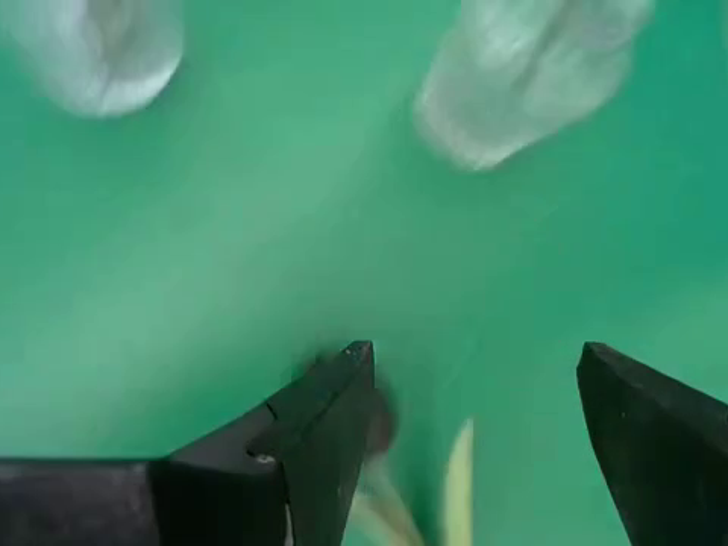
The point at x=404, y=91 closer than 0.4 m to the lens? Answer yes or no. Yes
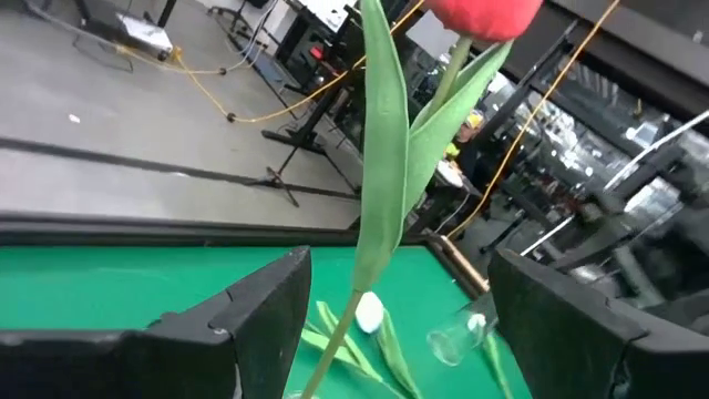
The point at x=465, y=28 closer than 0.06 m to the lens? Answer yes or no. No
